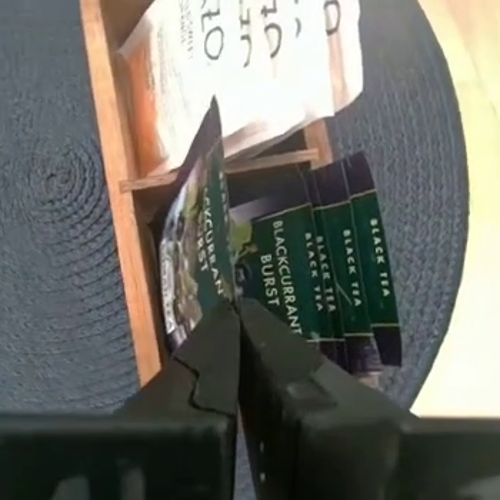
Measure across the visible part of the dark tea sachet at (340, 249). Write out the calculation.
Physical size ≈ 6.4 cm
Opposite edges: (322, 168), (369, 372)
Apparent size = √((369 − 322)² + (372 − 168)²) = 209 px
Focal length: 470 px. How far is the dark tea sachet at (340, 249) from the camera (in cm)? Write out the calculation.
Distance from the camera = focal length × physical size ÷ apparent size = 470 × 6.4 ÷ 209 = 14.4 cm
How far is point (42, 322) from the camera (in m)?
0.207
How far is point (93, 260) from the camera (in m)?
0.209
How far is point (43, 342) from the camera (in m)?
0.206
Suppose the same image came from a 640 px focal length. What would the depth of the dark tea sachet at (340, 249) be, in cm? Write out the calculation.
Distance from the camera = focal length × physical size ÷ apparent size = 640 × 6.4 ÷ 209 = 19.6 cm
